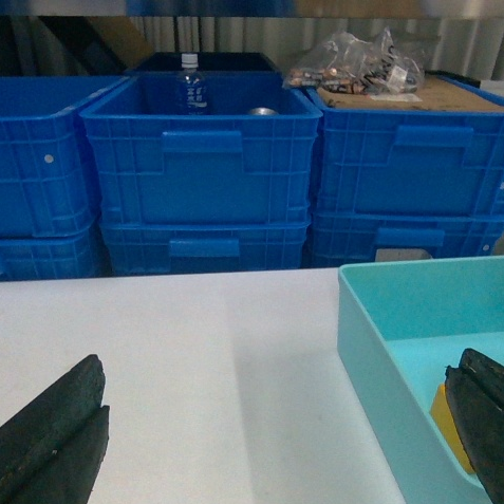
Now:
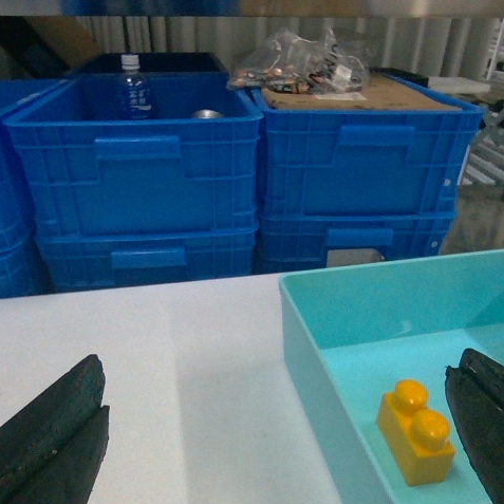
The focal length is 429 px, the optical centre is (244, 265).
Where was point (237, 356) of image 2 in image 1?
[291, 343]
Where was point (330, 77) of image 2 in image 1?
[385, 78]
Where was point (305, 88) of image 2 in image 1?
[360, 88]
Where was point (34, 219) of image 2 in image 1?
[99, 206]
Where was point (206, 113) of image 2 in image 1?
[261, 111]
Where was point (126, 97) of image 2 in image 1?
[183, 94]
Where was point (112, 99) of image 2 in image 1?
[170, 96]
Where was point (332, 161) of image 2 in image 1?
[387, 160]
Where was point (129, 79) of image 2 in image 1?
[187, 77]
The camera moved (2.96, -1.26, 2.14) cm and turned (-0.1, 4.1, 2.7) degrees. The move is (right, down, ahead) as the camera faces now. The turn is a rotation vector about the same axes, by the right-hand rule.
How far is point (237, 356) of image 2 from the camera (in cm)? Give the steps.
Match in image 1: (291, 343)
Lens distortion: small
Corrected for the turn = (291, 343) rotated by (0.1, -4.1, -2.7) degrees = (264, 340)
Shift in x = 264 - 237 = 27 px
Pixels from centre = 264 - 244 = 20 px
Depth = (focal length * move right - pixels from centre * move ahead) / shift = (429 * 2.96 - 20 * 2.14) / 27 = (1269.84 - 42.8) / 27 = 1227.04 / 27 = 45.4 cm
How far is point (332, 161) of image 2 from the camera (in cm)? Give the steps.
Match in image 1: (387, 160)
Lens distortion: small
Corrected for the turn = (387, 160) rotated by (0.1, -4.1, -2.7) degrees = (349, 156)
Shift in x = 349 - 332 = 17 px
Pixels from centre = 349 - 244 = 105 px
Depth = (focal length * move right - pixels from centre * move ahead) / shift = (429 * 2.96 - 105 * 2.14) / 17 = (1269.84 - 224.7) / 17 = 1045.14 / 17 = 61.5 cm
